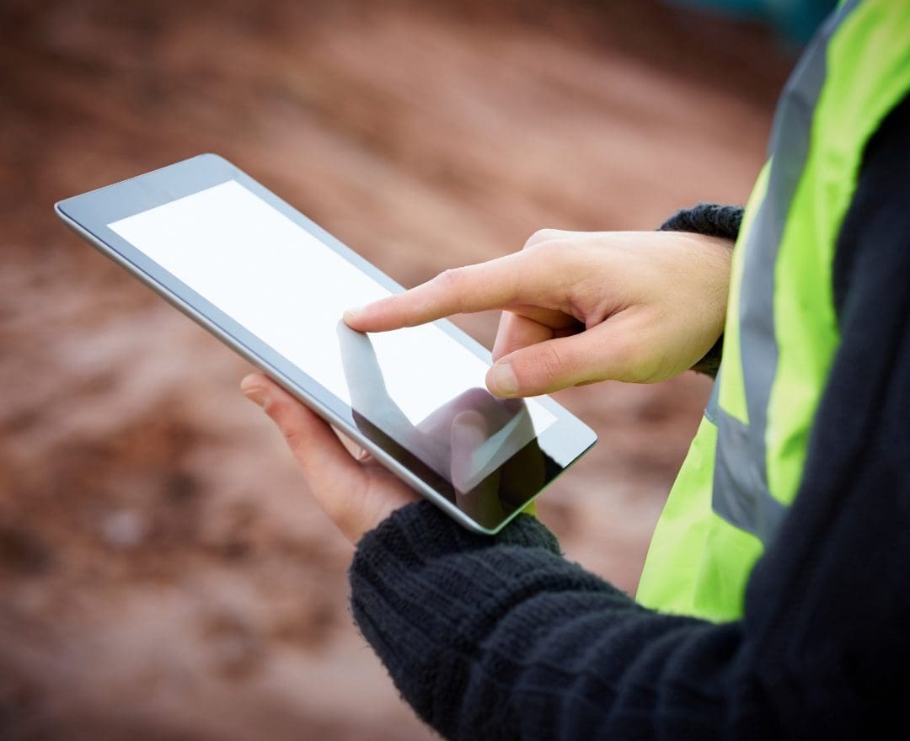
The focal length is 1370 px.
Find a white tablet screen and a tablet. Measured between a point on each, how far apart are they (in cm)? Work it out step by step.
White tablet screen: pixel (312, 311), depth ≈ 60.8 cm
Tablet: pixel (318, 351), depth ≈ 59.1 cm
Offset across the image ≈ 1.8 cm
Depth offset = 60.8 - 59.1 = 1.7 cm
Total distance = √(offset across the image² + depth offset²) = √(1.8² + 1.7²) = 2.5 cm
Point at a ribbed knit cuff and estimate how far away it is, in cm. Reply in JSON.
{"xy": [456, 605], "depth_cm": 49.1}
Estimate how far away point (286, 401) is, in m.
0.571
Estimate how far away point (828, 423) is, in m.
0.412
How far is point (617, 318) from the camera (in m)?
0.563
